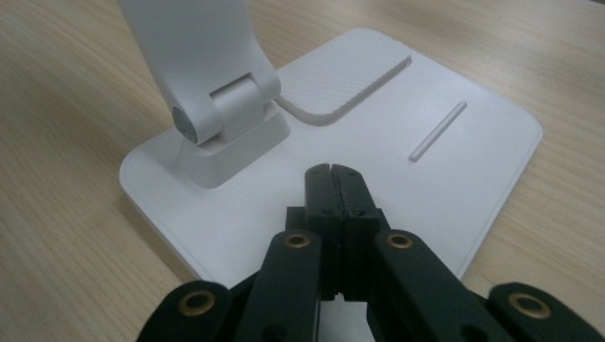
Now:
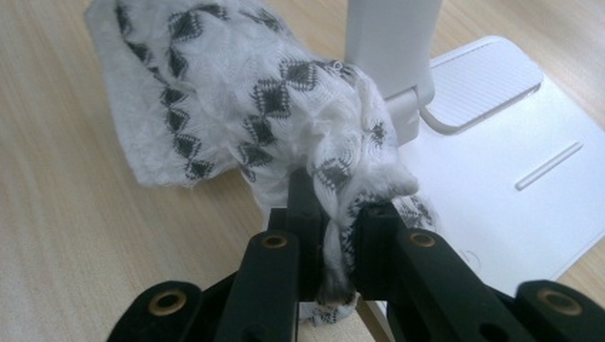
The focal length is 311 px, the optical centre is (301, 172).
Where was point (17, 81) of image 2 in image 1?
out of view
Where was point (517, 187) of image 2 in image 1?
[411, 159]
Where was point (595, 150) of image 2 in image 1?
[479, 105]
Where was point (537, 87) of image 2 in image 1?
[408, 61]
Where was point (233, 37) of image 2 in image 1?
out of view
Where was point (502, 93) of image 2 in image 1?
[372, 73]
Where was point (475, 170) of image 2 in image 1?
[361, 153]
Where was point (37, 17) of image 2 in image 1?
out of view
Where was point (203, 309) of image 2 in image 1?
on the gripper
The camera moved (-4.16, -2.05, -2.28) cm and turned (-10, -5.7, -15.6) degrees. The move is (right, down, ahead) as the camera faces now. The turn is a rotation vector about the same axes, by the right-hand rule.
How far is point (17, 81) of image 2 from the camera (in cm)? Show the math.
In image 1: out of view, so can't triangulate
Depth by eye ≈ 15.8 cm
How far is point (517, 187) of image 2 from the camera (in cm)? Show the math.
In image 1: (411, 159)
Lens distortion: small
With the camera's turn undone = (411, 159) rotated by (10, 5.7, 15.6) degrees = (456, 139)
Disparity in x = 456 − 517 = -61 px
Pixels from centre = 456 − 301 = 155 px
Depth = (focal length × move right − pixels from centre × move ahead) / disparity = (311 × (-4.16) − 155 × (-2.28)) / (-61) = (-1293.76 − (-353.4)) / (-61) = -940.36 / (-61) = 15.4 cm
